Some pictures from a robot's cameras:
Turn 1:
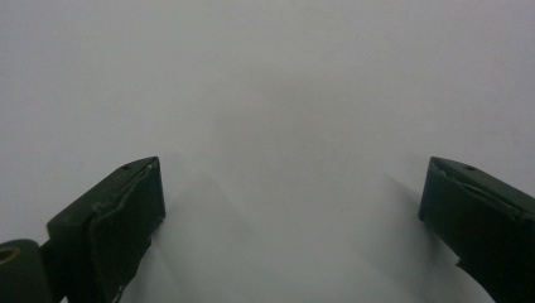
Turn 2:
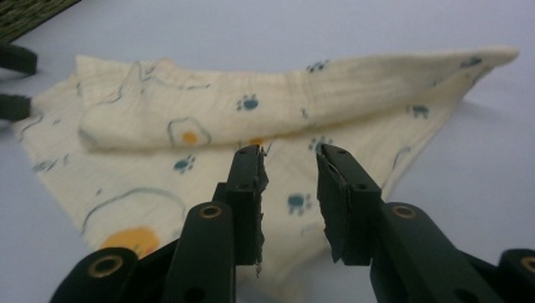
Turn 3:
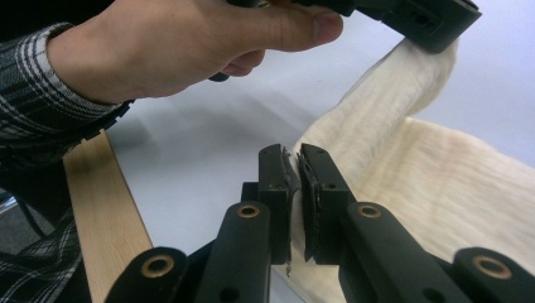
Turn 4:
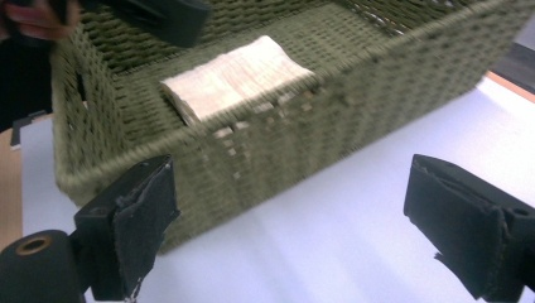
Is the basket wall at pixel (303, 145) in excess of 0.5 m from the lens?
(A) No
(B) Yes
(A) No
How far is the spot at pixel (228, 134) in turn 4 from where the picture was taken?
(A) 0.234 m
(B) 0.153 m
(B) 0.153 m
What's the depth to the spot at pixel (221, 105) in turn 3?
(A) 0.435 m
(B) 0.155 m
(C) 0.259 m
(C) 0.259 m
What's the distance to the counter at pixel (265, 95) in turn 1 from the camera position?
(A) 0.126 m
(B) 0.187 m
(A) 0.126 m
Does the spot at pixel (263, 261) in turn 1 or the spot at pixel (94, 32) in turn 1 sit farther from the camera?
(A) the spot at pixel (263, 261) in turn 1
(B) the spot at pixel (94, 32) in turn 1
(B) the spot at pixel (94, 32) in turn 1
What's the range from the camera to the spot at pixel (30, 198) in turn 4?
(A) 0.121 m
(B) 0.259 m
(B) 0.259 m
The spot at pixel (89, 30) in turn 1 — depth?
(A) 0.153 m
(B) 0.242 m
(A) 0.153 m
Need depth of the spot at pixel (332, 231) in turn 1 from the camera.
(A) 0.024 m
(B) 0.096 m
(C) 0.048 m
(B) 0.096 m
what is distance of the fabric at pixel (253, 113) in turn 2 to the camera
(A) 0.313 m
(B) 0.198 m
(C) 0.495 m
(B) 0.198 m
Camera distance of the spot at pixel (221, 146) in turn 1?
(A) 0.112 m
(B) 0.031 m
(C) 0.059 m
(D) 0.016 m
(A) 0.112 m
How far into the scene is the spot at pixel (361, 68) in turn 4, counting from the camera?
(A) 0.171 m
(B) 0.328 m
(A) 0.171 m
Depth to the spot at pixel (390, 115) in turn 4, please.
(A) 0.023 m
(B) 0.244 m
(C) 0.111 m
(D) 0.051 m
(B) 0.244 m
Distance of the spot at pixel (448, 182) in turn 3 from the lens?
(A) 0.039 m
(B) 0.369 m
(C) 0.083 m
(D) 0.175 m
(D) 0.175 m
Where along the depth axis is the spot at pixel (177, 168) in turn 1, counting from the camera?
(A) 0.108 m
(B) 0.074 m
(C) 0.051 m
(A) 0.108 m
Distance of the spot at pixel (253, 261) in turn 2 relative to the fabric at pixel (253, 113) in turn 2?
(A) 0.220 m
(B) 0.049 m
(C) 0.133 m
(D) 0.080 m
(C) 0.133 m
